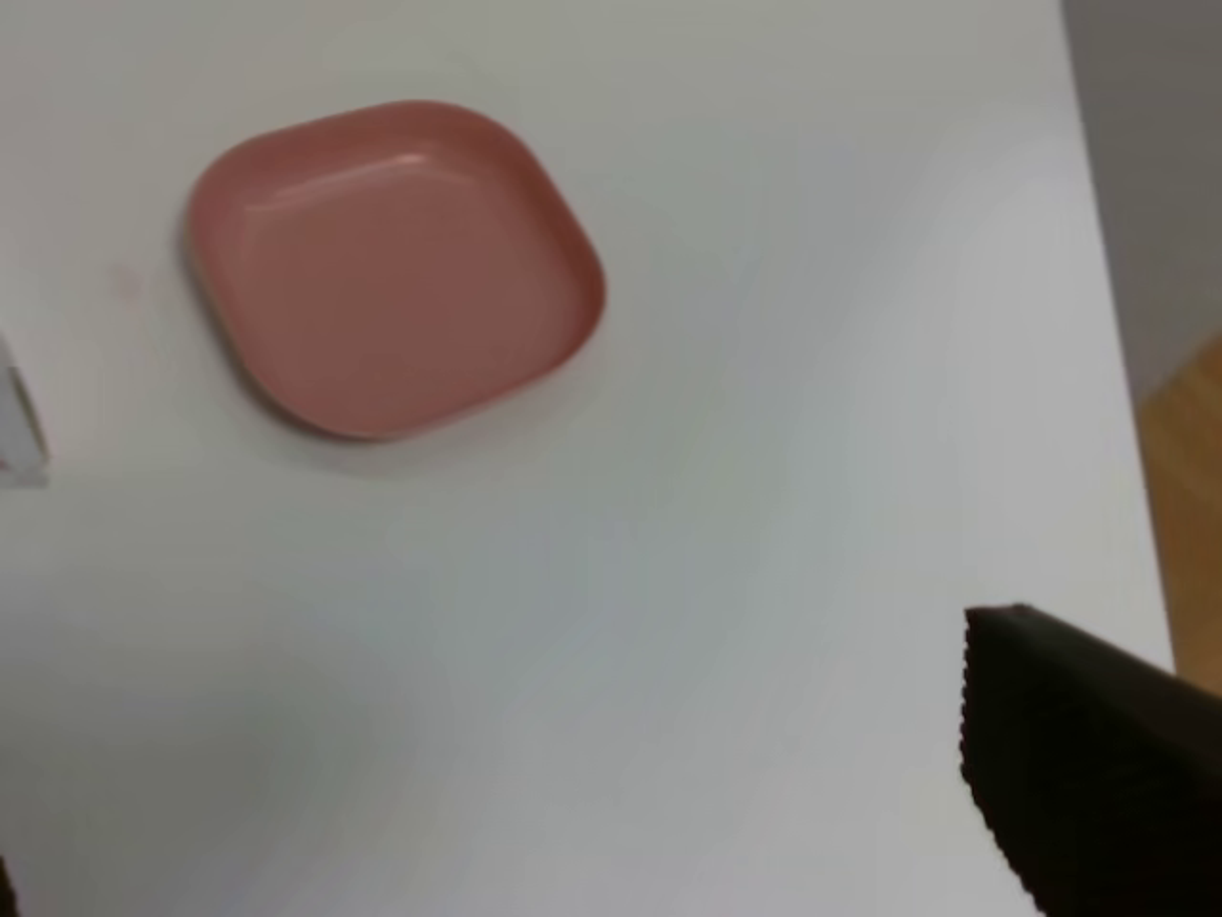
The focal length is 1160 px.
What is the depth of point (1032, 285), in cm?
48.0
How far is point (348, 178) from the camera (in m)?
0.458
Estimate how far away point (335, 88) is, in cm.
48.9
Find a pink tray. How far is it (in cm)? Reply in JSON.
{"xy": [390, 268], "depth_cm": 44.4}
